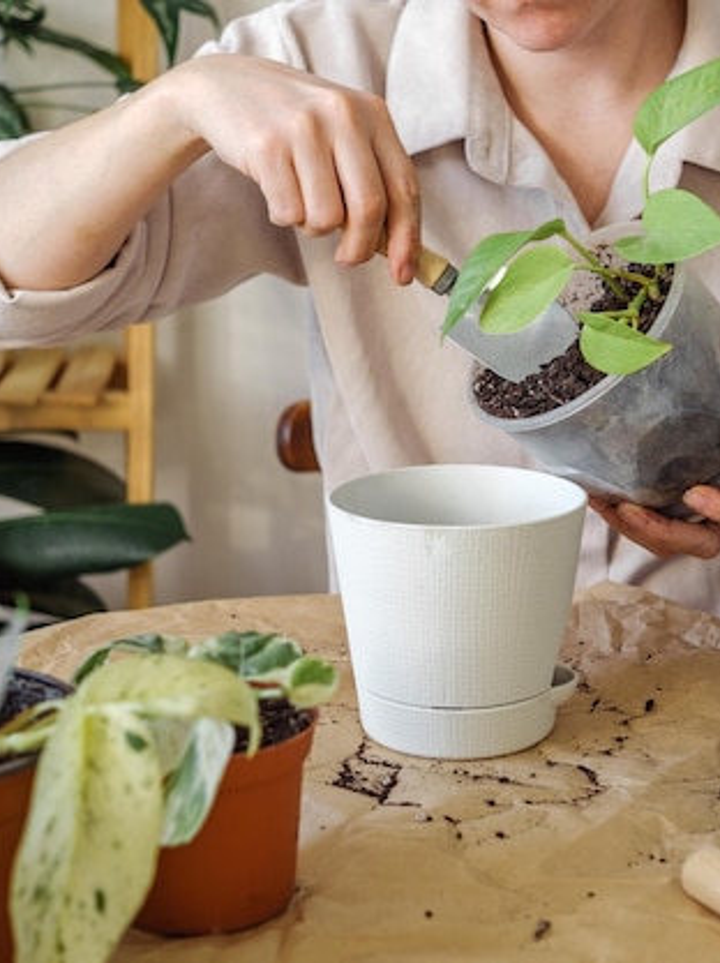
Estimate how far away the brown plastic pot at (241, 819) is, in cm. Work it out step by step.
Edges: (311, 721), (235, 932)
True size ≈ 9.3 cm
Size in the image = √((311 − 235)² + (932 − 721)²) = 224 px
Focal length ≈ 1800 px
Distance = focal length × true size / size in the image = 1800 × 9.3 / 224 = 74.7 cm
